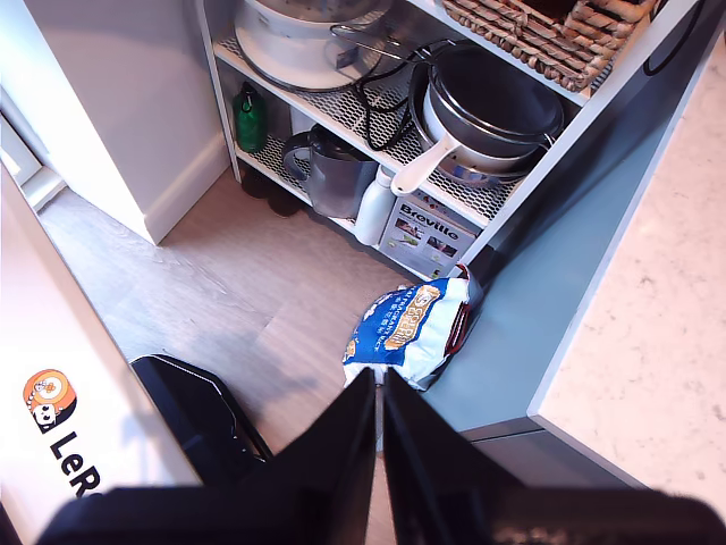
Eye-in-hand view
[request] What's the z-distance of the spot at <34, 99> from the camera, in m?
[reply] 0.901 meters
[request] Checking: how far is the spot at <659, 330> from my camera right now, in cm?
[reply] 36.7 centimeters
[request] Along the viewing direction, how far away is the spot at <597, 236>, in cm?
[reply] 46.2 centimeters
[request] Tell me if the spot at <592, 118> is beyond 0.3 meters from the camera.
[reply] yes
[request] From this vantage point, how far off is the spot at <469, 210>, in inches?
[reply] 34.6 inches
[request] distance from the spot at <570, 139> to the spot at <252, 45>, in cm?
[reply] 55.1 centimeters
